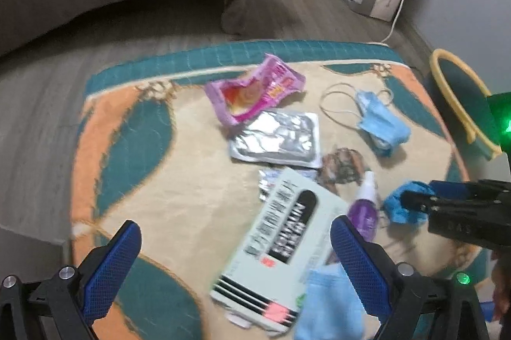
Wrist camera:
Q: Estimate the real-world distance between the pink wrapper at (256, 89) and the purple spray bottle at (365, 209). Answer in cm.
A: 16.8
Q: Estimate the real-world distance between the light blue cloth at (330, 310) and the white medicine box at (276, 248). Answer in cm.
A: 6.8
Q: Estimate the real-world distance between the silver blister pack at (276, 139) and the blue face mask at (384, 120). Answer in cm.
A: 13.4
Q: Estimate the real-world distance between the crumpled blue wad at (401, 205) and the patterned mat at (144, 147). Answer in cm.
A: 27.4
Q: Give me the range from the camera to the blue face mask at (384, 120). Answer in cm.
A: 23.9
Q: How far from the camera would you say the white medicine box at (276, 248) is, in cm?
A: 18.1
